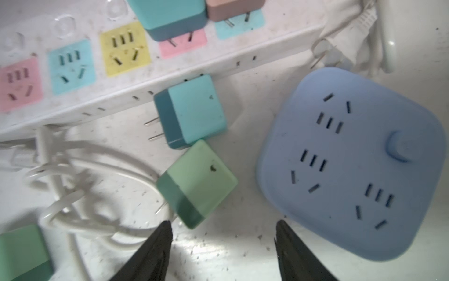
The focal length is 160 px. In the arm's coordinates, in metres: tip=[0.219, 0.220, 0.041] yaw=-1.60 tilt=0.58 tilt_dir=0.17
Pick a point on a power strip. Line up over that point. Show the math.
Power strip: at (41, 26)
Spot straight below the gripper: (227, 208)
Gap right in the image ≈ -0.142 m
Gap up in the image ≈ 0.134 m
Image right, in the arm's axes = (cos(yaw), sin(yaw)) = (cos(-1.60), sin(-1.60)) = (-0.029, -1.000)
Image up, in the arm's axes = (-sin(yaw), cos(yaw)) = (1.000, -0.029)
Move = gap right * image right + gap up * image up = -0.142 * (-0.029, -1.000) + 0.134 * (1.000, -0.029) = (0.138, 0.138) m
Goal = tip + move = (0.219, 0.220) + (0.138, 0.138) = (0.357, 0.358) m
Length of the move = sqrt(0.138^2 + 0.138^2) = 0.195 m
Lined up to begin with (within 0.02 m)? 0.195 >= 0.02, so no
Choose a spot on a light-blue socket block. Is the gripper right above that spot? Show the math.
Light-blue socket block: at (70, 60)
Spot straight below the gripper: (227, 208)
Gap right in the image ≈ -0.114 m
Gap up in the image ≈ 0.107 m
Image right, in the arm's axes = (cos(yaw), sin(yaw)) = (cos(-1.60), sin(-1.60)) = (-0.029, -1.000)
Image up, in the arm's axes = (-sin(yaw), cos(yaw)) = (1.000, -0.029)
Move = gap right * image right + gap up * image up = -0.114 * (-0.029, -1.000) + 0.107 * (1.000, -0.029) = (0.110, 0.111) m
Goal = tip + move = (0.219, 0.220) + (0.110, 0.111) = (0.329, 0.331) m
Length of the move = sqrt(0.110^2 + 0.111^2) = 0.156 m
Lined up (within 0.02 m)? 0.156 >= 0.02, so no
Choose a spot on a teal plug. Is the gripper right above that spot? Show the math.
Teal plug: at (169, 19)
Spot straight below the gripper: (227, 208)
Gap right in the image ≈ -0.031 m
Gap up in the image ≈ 0.119 m
Image right, in the arm's axes = (cos(yaw), sin(yaw)) = (cos(-1.60), sin(-1.60)) = (-0.029, -1.000)
Image up, in the arm's axes = (-sin(yaw), cos(yaw)) = (1.000, -0.029)
Move = gap right * image right + gap up * image up = -0.031 * (-0.029, -1.000) + 0.119 * (1.000, -0.029) = (0.120, 0.028) m
Goal = tip + move = (0.219, 0.220) + (0.120, 0.028) = (0.339, 0.248) m
Length of the move = sqrt(0.120^2 + 0.028^2) = 0.123 m
Lined up (within 0.02 m)? 0.123 >= 0.02, so no
